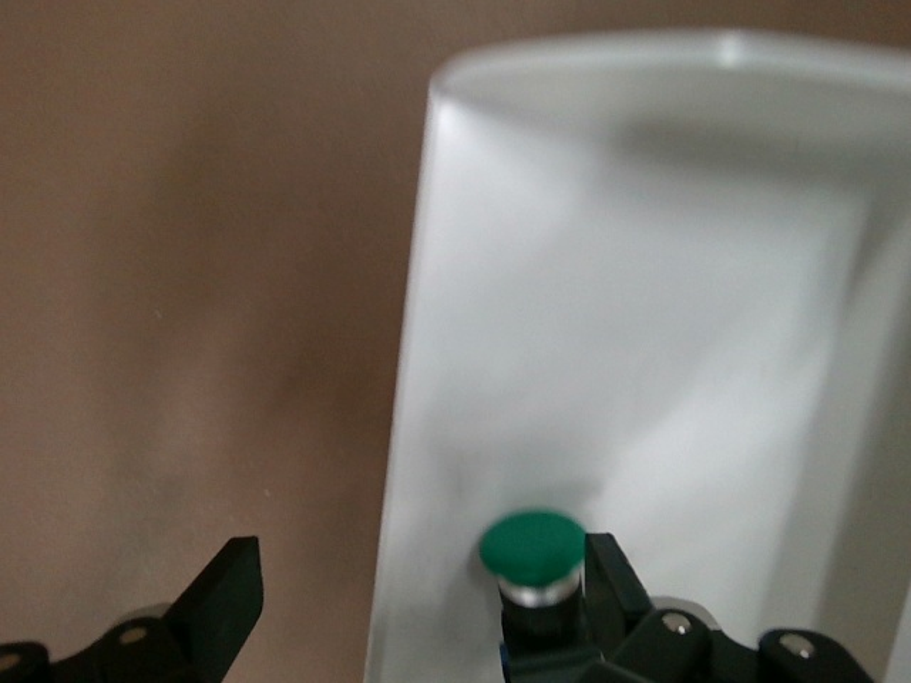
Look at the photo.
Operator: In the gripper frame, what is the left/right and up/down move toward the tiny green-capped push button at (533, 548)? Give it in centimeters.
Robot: Right 4.0 centimeters, down 2.5 centimeters.
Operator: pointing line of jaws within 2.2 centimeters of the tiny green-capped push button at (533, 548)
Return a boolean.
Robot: False
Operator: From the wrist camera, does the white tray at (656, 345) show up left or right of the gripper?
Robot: Right.
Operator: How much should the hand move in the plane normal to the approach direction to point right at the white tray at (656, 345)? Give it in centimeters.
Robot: Right 9.1 centimeters, up 5.2 centimeters.
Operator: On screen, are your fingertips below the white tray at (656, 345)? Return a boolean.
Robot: True.
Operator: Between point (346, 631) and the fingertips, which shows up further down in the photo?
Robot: Point (346, 631).
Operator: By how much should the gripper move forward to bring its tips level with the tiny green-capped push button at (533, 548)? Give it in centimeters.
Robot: Approximately 4.6 centimeters.
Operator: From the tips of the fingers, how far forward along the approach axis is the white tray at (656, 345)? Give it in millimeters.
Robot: Approximately 62 millimeters.
